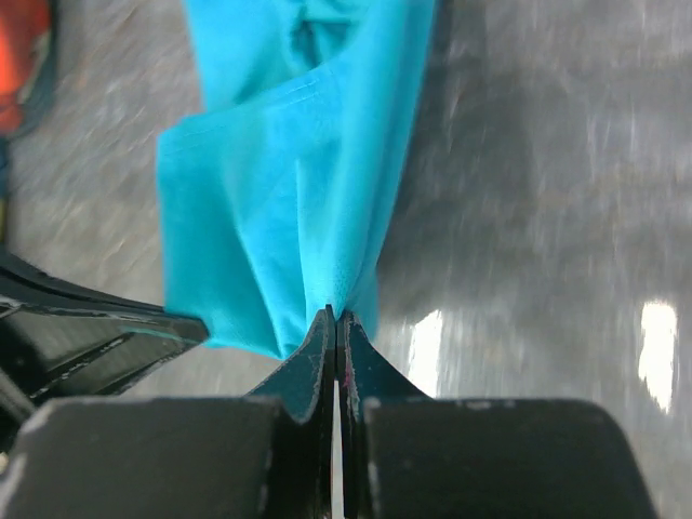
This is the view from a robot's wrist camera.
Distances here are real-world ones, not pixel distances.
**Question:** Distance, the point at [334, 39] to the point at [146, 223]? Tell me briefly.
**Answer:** roughly 22.6 centimeters

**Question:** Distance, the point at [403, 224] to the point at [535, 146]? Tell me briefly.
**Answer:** roughly 7.9 centimeters

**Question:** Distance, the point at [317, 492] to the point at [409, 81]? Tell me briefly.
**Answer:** roughly 19.4 centimeters

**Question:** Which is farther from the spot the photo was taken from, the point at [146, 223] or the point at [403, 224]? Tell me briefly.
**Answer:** The point at [146, 223], by depth.

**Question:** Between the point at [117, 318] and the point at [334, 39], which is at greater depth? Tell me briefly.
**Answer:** Farther: the point at [334, 39]

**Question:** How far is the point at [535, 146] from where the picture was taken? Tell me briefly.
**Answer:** Looks like 20.7 centimeters.

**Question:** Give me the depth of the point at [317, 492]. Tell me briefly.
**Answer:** It's 6.3 centimeters away.

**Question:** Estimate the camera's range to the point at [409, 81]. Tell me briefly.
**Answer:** That's 20.8 centimeters.

